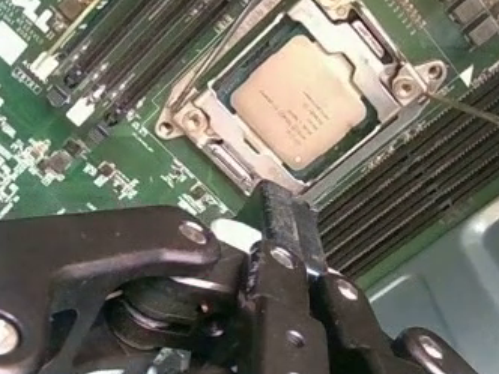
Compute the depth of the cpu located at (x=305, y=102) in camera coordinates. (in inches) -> Approx. 9.3 in.
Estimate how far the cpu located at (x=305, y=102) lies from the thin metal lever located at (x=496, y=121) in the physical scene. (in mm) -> Approx. 78 mm.
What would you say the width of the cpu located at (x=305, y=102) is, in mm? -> Approx. 44 mm.
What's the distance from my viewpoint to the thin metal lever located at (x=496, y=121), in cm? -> Approx. 24.0 cm.
